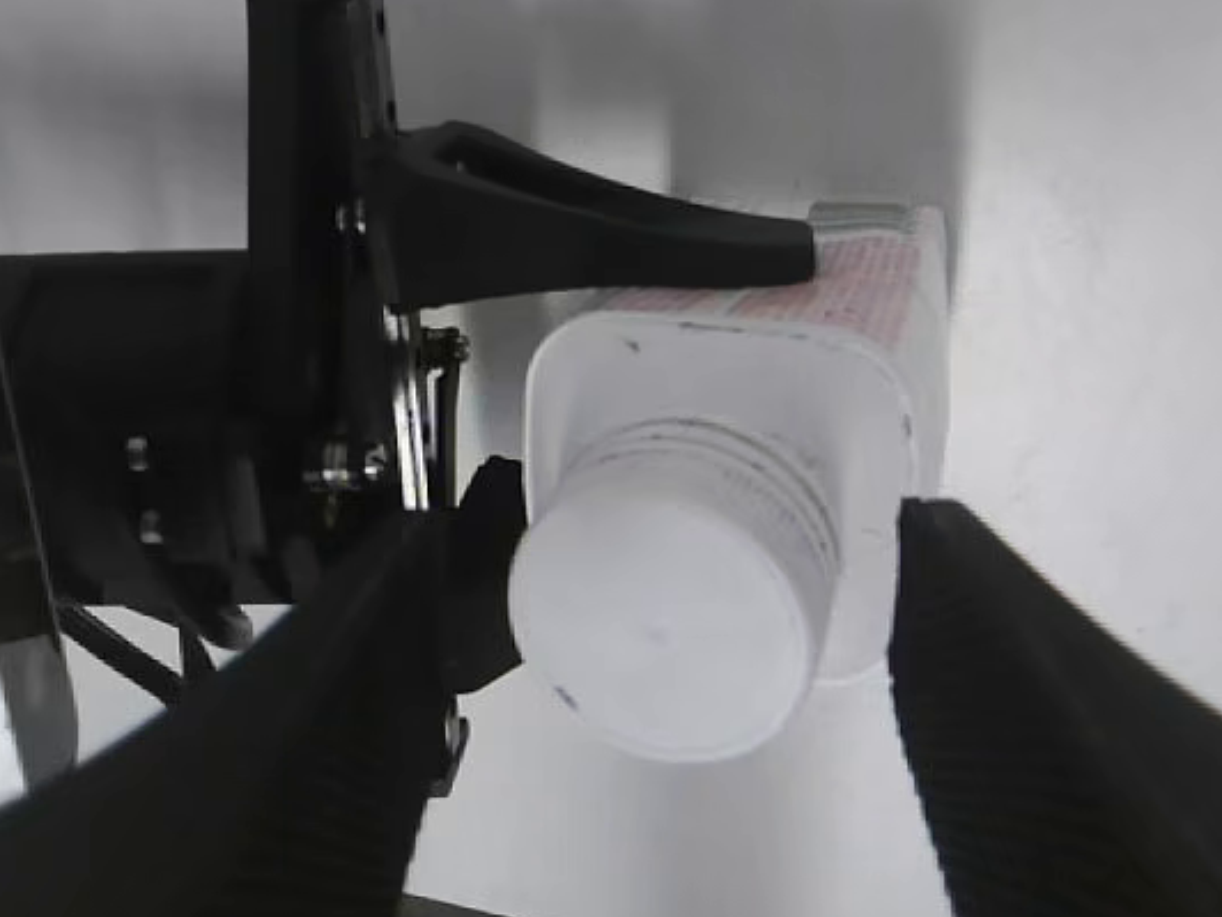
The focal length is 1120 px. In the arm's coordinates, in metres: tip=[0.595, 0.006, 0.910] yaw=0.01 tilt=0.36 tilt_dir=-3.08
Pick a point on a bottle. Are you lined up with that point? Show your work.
Bottle: pixel (726, 442)
Spot straight below the gripper: (705, 531)
Error right in the image ≈ -0.002 m
Error up in the image ≈ 0.004 m
Image right, in the arm's axes = (cos(yaw), sin(yaw)) = (cos(0.01), sin(0.01)) = (1.000, 0.010)
Image up, in the arm's axes = (-sin(yaw), cos(yaw)) = (-0.010, 1.000)
Move = error right * image right + error up * image up = -0.002 * (1.000, 0.010) + 0.004 * (-0.010, 1.000) = (-0.002, 0.004) m
Target = tip + move = (0.595, 0.006) + (-0.002, 0.004) = (0.593, 0.010) m
Distance to move = sqrt((-0.002)^2 + 0.004^2) = 0.004 m
Lined up (within 0.02 m)? 0.004 < 0.02, so yes
